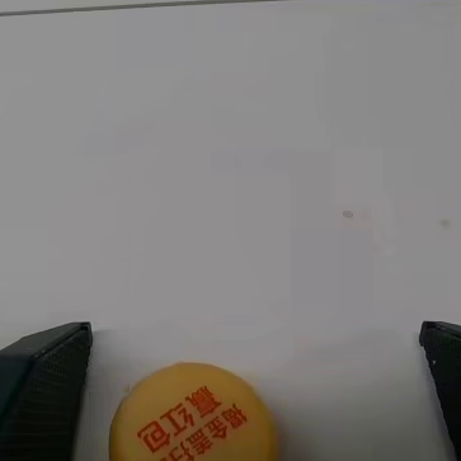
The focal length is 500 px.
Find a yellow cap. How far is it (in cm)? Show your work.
Position in the image: (192, 436)
Opposite edges: (109, 453), (276, 453)
Size in pixels = 276 − 109 = 167 px
Physical size ≈ 2.9 cm
Distance from the camera = focal length × physical size / size in pixels = 500 × 2.9 / 167 = 8.7 cm
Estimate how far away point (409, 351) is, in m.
0.112
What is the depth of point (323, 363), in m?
0.110
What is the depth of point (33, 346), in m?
0.079
